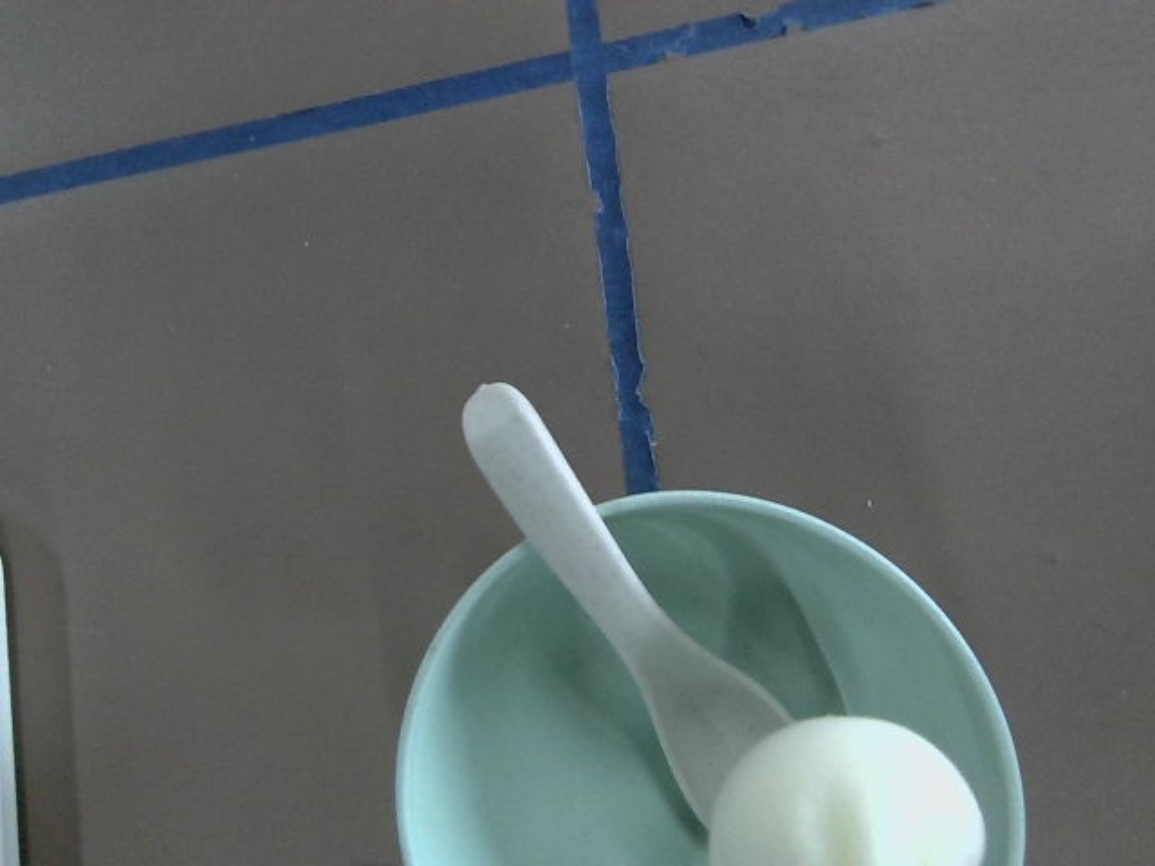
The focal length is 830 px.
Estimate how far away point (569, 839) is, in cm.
22.6
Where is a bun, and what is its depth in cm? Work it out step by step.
Location: (845, 796)
Edge pixels: (720, 791), (971, 791)
Size in pixels = 971 - 720 = 251 px
Actual size: about 5.5 cm
Distance from the camera = focal length * actual size / size in pixels = 830 * 5.5 / 251 = 18.2 cm
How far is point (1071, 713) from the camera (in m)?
0.223
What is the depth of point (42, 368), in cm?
28.7
